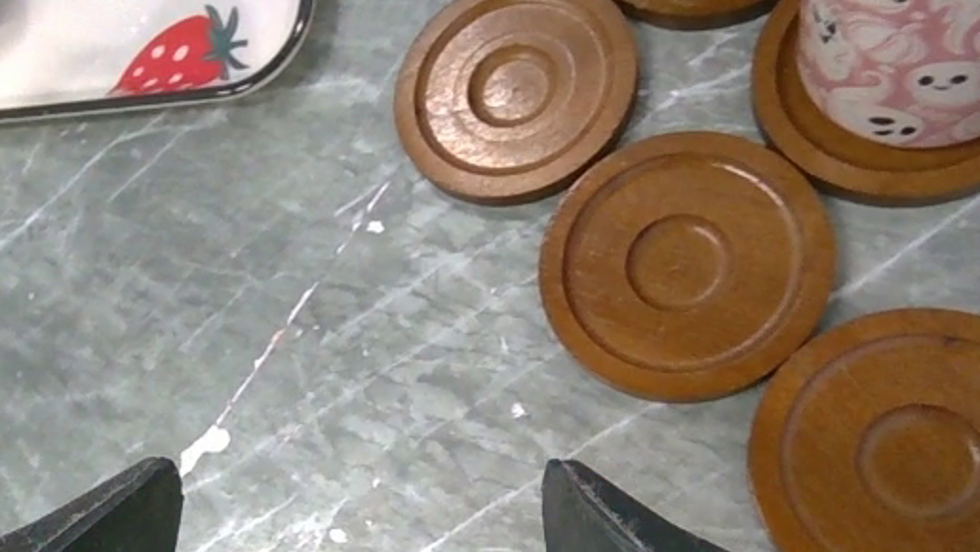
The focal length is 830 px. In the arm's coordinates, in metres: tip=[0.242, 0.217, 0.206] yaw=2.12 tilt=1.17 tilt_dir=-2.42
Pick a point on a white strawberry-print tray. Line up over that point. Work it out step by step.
White strawberry-print tray: pixel (137, 14)
Going straight down, the gripper lands at: (568, 542)
Offset right in the image ≈ -0.228 m
Offset up in the image ≈ 0.302 m
Image right, in the arm's axes = (cos(yaw), sin(yaw)) = (cos(2.12), sin(2.12)) = (-0.522, 0.853)
Image up, in the arm's axes = (-sin(yaw), cos(yaw)) = (-0.853, -0.522)
Move = offset right × image right + offset up × image up = -0.228 × (-0.522, 0.853) + 0.302 × (-0.853, -0.522) = (-0.139, -0.352) m
New position = tip + move = (0.242, 0.217) + (-0.139, -0.352) = (0.103, -0.135) m
Distance to move = √((-0.139)² + (-0.352)²) = 0.378 m
Lined up to begin with (within 0.02 m)? 0.378 ≥ 0.02, so no
